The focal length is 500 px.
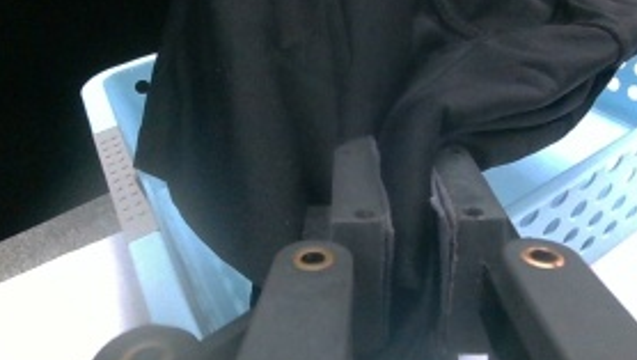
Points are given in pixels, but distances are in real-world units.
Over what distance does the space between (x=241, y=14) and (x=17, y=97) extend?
98.8cm

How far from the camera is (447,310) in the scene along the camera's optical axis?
0.08m

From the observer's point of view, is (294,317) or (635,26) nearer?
(294,317)

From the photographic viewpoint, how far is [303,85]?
125mm

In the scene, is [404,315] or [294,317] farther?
[404,315]

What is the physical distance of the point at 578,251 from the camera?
8.08 inches

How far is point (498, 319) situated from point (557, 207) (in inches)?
4.46

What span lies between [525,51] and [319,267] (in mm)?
73

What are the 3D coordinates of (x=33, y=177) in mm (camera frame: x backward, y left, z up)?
(-1064, 585, 7)

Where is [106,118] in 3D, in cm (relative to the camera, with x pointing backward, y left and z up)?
(-24.0, 9.9, 2.9)

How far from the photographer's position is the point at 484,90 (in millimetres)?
103

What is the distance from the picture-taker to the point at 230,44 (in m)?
0.13

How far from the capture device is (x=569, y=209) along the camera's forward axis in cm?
17.3

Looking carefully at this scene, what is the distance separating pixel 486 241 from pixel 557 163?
0.23 m

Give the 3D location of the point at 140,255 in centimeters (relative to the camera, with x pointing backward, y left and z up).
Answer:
(-16.2, 5.6, -2.4)

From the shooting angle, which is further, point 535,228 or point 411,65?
point 535,228

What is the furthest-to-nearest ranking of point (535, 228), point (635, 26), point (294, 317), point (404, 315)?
1. point (535, 228)
2. point (635, 26)
3. point (404, 315)
4. point (294, 317)

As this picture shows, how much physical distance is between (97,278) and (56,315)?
0.083 ft

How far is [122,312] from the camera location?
0.26 metres

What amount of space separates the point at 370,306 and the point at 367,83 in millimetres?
58

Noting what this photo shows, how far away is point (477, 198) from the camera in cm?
8.2

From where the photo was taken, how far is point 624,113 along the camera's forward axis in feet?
0.95

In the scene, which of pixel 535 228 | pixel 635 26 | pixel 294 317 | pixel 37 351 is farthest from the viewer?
pixel 37 351
